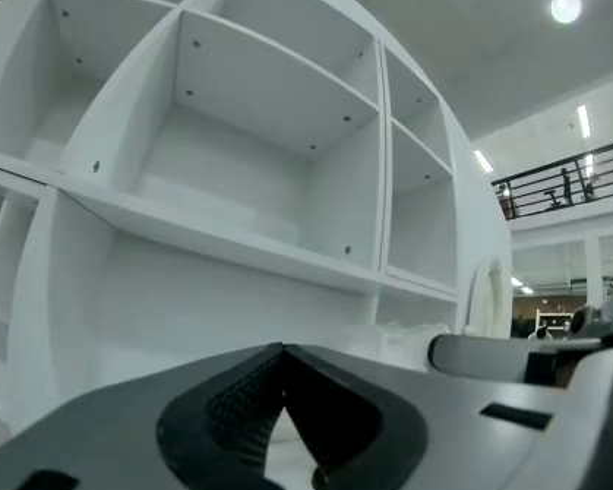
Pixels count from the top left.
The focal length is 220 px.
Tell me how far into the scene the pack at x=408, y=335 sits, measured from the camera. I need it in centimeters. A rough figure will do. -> 15cm
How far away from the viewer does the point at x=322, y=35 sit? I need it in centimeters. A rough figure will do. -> 47cm
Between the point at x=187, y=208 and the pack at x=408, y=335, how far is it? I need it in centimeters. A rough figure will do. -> 44cm
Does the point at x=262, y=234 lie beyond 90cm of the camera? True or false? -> false
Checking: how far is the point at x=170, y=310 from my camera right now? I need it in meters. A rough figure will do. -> 0.38m
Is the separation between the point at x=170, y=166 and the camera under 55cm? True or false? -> true
